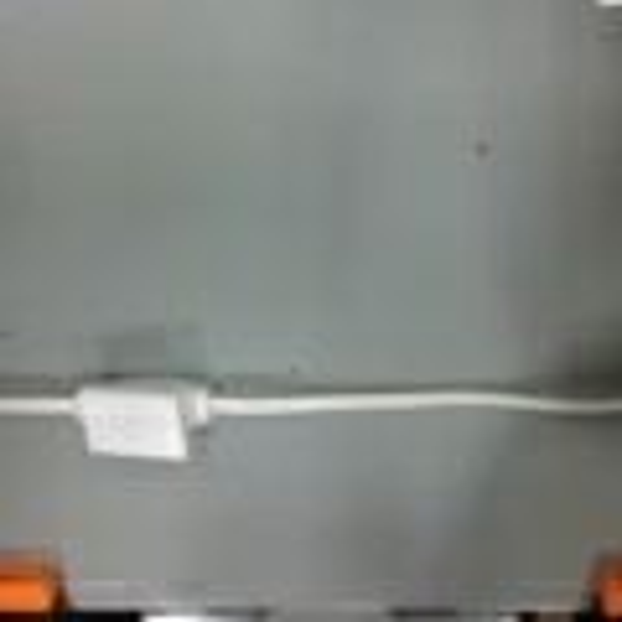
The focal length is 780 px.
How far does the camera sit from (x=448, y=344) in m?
0.335

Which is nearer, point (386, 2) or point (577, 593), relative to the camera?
point (386, 2)

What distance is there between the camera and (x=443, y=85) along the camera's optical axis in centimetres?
29.7

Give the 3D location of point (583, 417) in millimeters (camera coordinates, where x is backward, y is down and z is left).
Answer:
(-348, 36, -109)

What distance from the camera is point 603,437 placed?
13.85 inches

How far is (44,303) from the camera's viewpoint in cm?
33.3

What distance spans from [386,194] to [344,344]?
0.067 m

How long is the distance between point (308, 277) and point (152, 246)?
65 mm

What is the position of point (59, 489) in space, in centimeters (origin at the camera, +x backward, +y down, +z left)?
(-36.7, 7.1, 12.8)

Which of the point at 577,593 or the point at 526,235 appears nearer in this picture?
the point at 526,235

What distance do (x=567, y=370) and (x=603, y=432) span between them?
0.036 m

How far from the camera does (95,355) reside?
0.341 m

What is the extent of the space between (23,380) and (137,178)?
0.348 ft

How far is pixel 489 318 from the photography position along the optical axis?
1.084 ft

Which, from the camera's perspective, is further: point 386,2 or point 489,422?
point 489,422

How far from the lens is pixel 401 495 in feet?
1.194

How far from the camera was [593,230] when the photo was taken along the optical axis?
31.6cm
